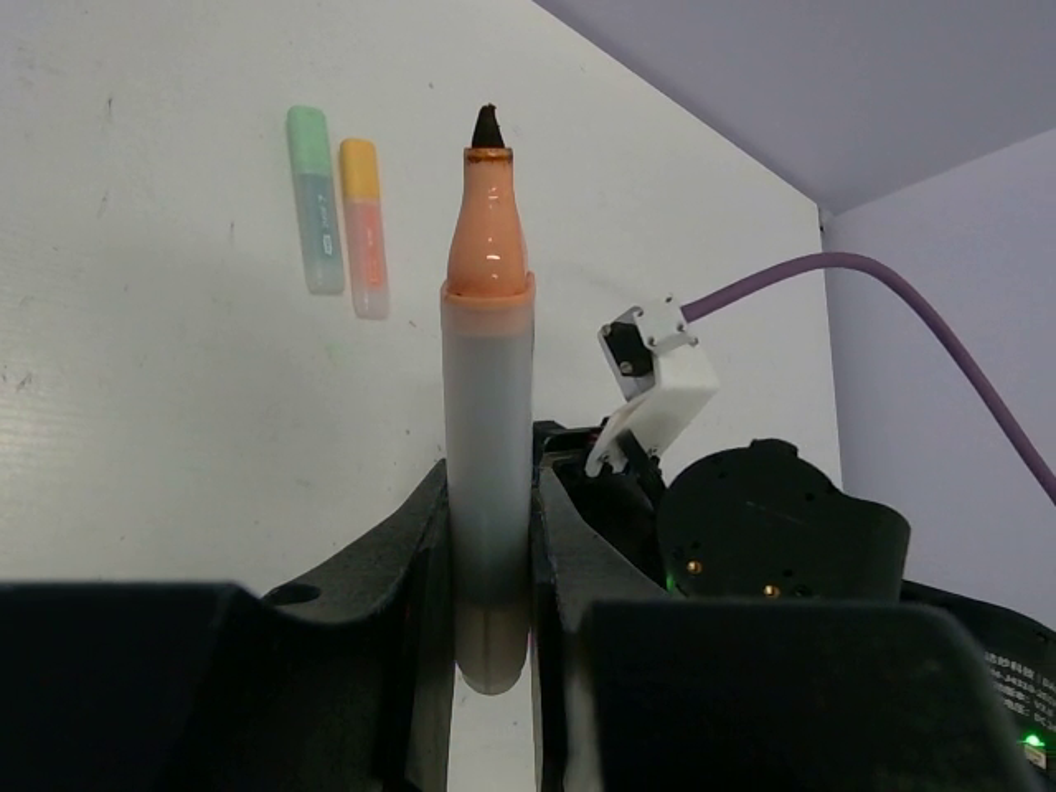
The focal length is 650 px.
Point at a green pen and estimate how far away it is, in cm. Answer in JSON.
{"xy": [306, 122], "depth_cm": 40.3}
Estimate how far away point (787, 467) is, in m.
0.199
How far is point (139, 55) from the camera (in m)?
0.364
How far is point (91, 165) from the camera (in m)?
0.339
